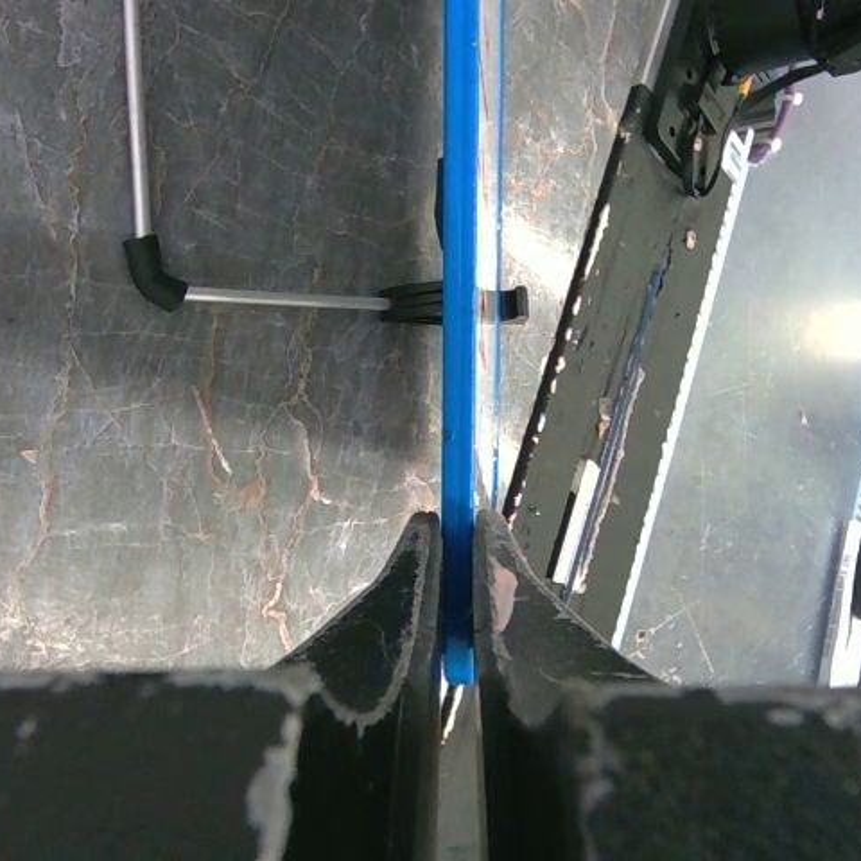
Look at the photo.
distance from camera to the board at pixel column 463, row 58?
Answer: 12.4 centimetres
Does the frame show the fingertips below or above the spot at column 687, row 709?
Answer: above
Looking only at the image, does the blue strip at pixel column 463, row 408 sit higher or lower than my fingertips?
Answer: higher
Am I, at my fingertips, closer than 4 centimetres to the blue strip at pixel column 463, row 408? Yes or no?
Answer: yes
